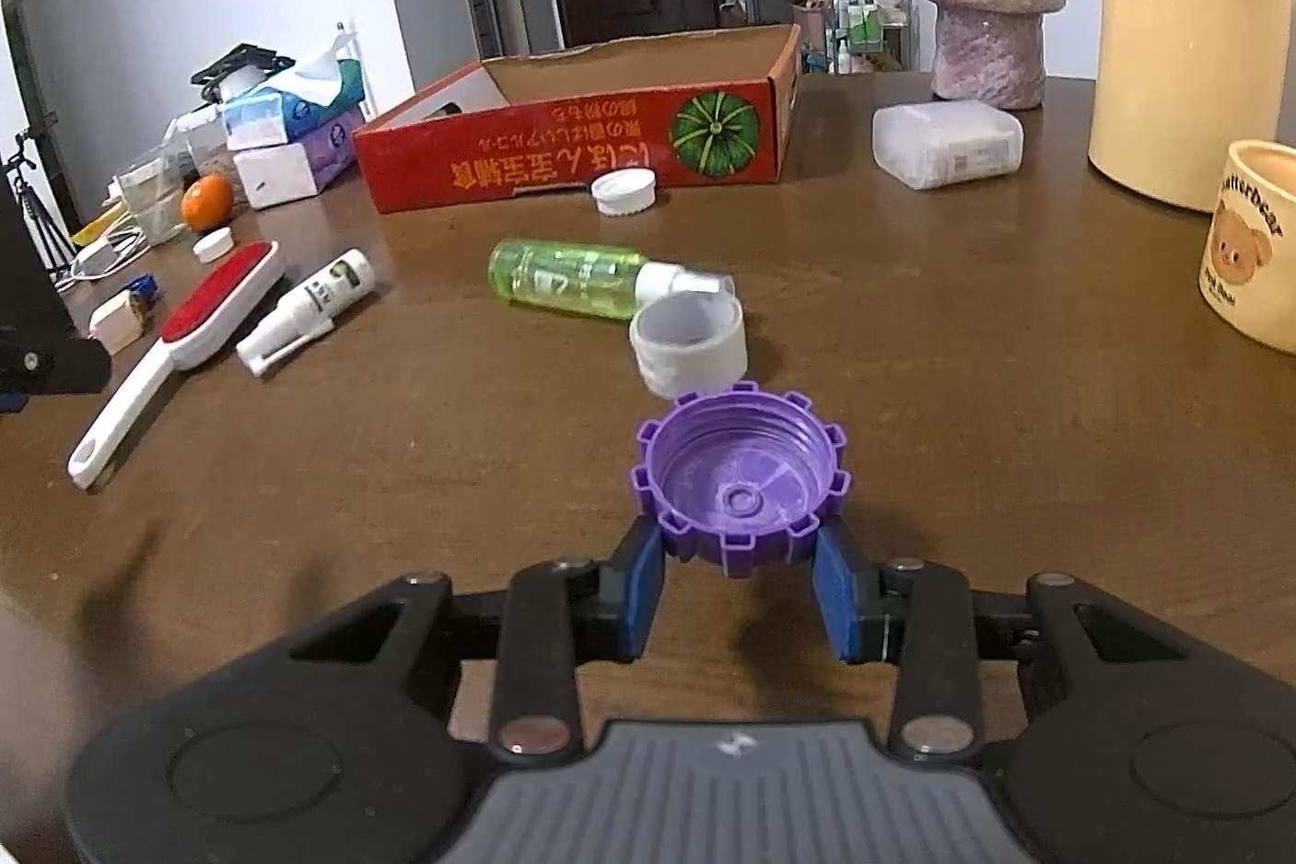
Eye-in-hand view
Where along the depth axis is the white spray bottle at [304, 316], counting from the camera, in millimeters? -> 342 millimeters
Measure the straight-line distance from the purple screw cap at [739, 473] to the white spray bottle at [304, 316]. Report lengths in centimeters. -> 31.4 centimeters
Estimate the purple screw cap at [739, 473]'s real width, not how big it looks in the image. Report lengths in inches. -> 1.8 inches
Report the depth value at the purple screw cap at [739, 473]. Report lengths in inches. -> 6.6 inches
